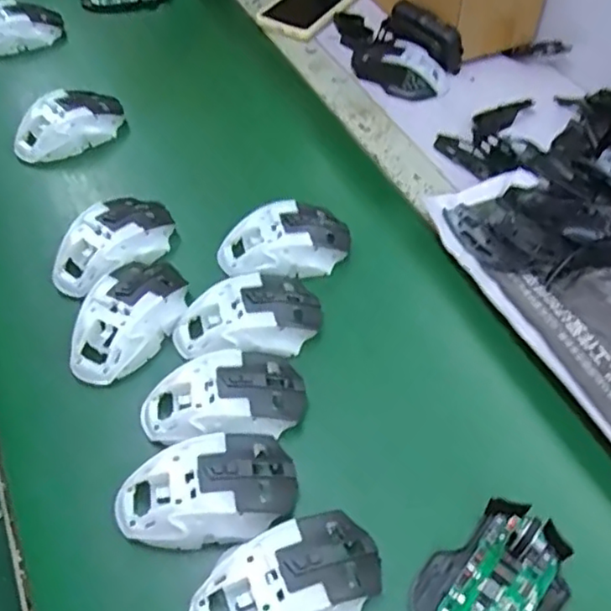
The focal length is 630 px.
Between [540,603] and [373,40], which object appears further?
[373,40]

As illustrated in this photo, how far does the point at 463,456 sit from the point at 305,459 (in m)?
0.112

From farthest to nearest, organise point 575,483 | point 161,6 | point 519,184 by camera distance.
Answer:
point 161,6, point 519,184, point 575,483

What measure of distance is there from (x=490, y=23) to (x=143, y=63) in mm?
418

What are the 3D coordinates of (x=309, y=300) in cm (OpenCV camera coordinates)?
(0.3, -0.4, 51.7)

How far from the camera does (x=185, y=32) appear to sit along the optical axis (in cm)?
82.1

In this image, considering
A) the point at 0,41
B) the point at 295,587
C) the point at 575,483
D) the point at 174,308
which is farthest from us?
the point at 0,41

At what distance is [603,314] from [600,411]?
0.333 feet

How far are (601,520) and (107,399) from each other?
43.0 centimetres

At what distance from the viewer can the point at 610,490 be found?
0.426 metres

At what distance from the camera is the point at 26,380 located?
62.4 cm

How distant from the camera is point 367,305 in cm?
53.4

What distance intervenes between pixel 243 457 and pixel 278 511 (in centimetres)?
4.1

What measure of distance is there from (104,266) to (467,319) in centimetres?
30.3

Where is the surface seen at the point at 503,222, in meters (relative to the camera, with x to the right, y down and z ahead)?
(0.181, -0.076, 0.578)

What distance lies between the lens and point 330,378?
0.490 metres

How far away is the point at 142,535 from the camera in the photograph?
0.404 m

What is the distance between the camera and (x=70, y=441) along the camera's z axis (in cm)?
58.8

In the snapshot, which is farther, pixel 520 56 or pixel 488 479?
pixel 520 56

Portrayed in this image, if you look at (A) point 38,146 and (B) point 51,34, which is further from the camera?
(B) point 51,34

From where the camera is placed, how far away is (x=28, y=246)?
2.129 ft

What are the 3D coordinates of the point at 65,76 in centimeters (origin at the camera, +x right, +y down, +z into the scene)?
(-27.1, -25.8, 71.2)

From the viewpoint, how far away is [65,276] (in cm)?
53.9
